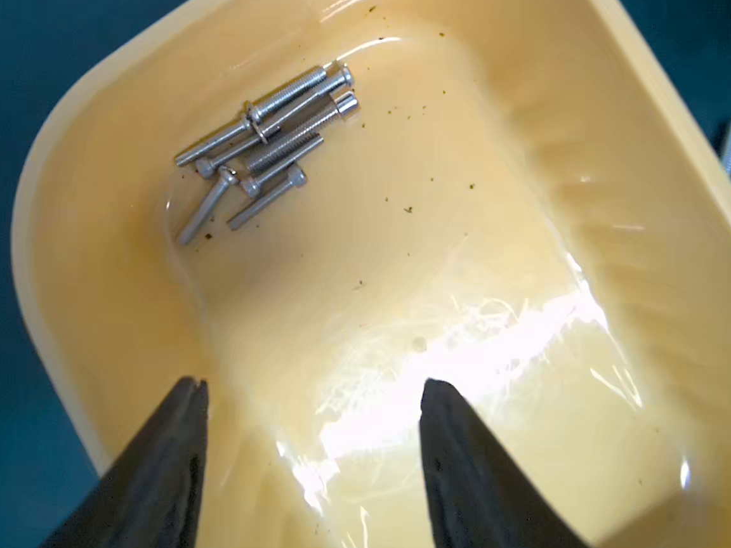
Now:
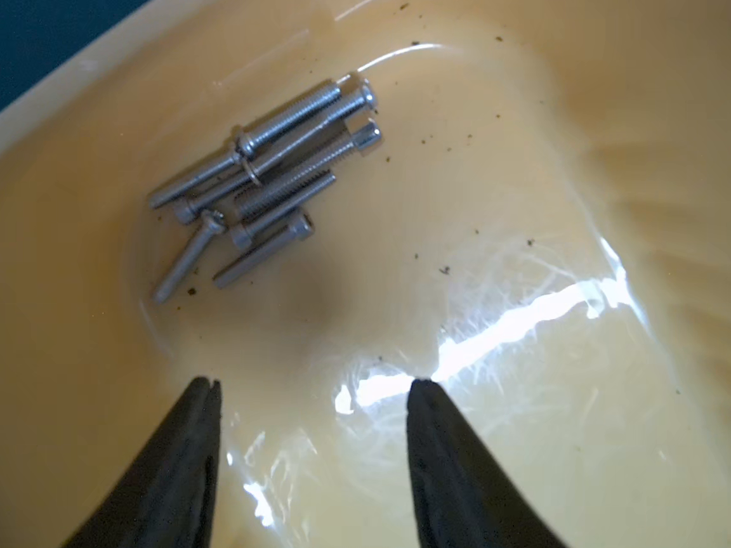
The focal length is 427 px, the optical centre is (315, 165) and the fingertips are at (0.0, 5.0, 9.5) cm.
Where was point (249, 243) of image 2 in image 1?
[256, 192]
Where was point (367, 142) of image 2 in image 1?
[347, 110]
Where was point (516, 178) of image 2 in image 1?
[460, 138]
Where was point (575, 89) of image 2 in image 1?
[497, 72]
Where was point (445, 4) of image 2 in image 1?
[402, 7]
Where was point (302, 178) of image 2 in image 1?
[298, 139]
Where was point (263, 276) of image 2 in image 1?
[267, 218]
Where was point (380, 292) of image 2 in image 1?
[360, 229]
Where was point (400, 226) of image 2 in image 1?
[374, 176]
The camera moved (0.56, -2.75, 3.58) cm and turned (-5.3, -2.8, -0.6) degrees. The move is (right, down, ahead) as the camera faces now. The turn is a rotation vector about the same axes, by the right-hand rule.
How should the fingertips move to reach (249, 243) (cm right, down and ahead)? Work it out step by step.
In image 1: (256, 192)
Lens distortion: small
Without the rotation = (256, 192) rotated by (5.3, 2.8, 0.6) degrees = (277, 152)
Parallax in y = 152 - 243 = -91 px
Pixels from centre = 152 - 165 = -13 px
Depth = (focal length * move down - pixels from centre * move ahead) / parallax = (427 * (-2.75) - (-13) * 3.58) / (-91) = (-1174.25 - (-46.54)) / (-91) = -1127.71 / (-91) = 12.4 cm
Right of the camera = (x - centre x) * depth / focal length = (249 - 315) * 12.4 / 427 = -1.9 cm
Down from the camera = (y - centre y) * depth / focal length = (243 - 165) * 12.4 / 427 = 2.3 cm
From the fingertips = (right, down, depth) - fingertips = (-1.9, 2.3, 12.4) - (0.0, 5.0, 9.5) = (-1.9, -2.7, 2.9) cm
Between the fingers? no
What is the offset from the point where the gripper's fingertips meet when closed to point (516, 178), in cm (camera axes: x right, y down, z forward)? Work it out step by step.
In image 1: (460, 138)
Lens distortion: small
Without the rotation = (460, 138) rotated by (5.3, 2.8, 0.6) degrees = (486, 99)
Parallax in y = 99 - 178 = -79 px
Pixels from centre = 99 - 165 = -66 px
Depth = (focal length * move down - pixels from centre * move ahead) / parallax = (427 * (-2.75) - (-66) * 3.58) / (-79) = (-1174.25 - (-236.28)) / (-79) = -937.97 / (-79) = 11.9 cm
Right of the camera = (x - centre x) * depth / focal length = (516 - 315) * 11.9 / 427 = 5.6 cm
Down from the camera = (y - centre y) * depth / focal length = (178 - 165) * 11.9 / 427 = 0.4 cm
From the fingertips = (right, down, depth) - fingertips = (5.6, 0.4, 11.9) - (0.0, 5.0, 9.5) = (5.6, -4.6, 2.4) cm
Between the fingers? no
